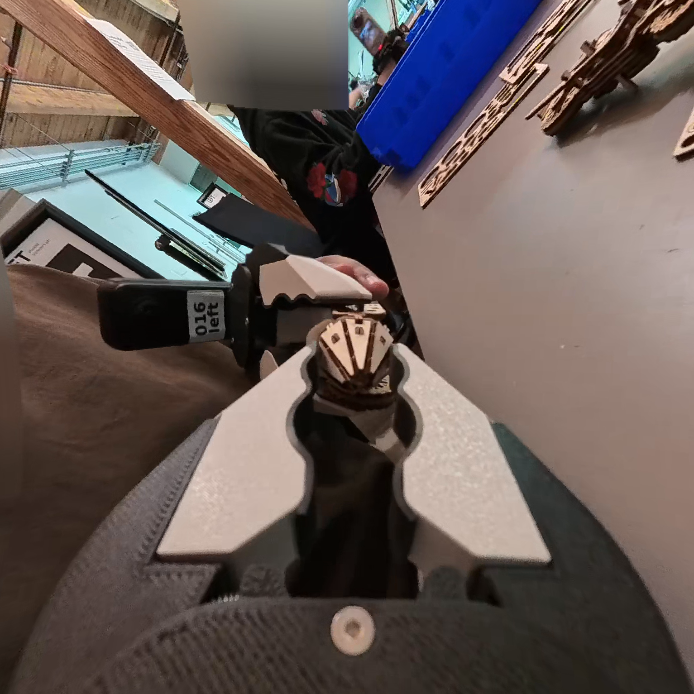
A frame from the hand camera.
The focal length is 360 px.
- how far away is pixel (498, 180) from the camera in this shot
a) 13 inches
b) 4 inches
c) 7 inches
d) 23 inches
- a)
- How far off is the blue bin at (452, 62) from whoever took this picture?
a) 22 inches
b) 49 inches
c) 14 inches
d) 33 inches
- a)
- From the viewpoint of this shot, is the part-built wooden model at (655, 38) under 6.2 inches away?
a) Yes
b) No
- b)
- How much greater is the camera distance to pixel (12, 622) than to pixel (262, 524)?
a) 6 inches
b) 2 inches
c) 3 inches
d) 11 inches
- c)
